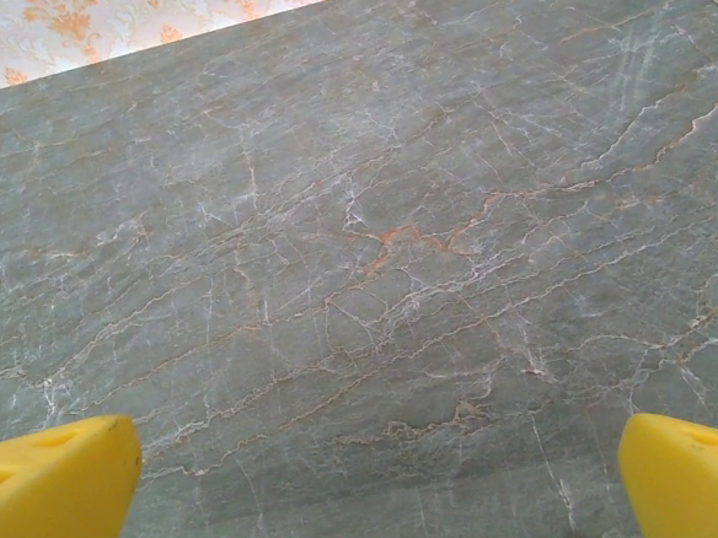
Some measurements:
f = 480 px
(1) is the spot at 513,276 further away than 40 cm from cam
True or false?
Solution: False
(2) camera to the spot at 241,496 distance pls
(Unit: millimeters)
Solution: Close to 156 mm.
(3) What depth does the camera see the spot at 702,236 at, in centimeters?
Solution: Depth: 17.5 cm.
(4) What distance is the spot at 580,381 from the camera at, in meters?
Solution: About 0.153 m from the camera.
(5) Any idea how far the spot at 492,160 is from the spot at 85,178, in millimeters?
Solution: Roughly 235 mm in a straight line.
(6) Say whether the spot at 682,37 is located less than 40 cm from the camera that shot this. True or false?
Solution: True
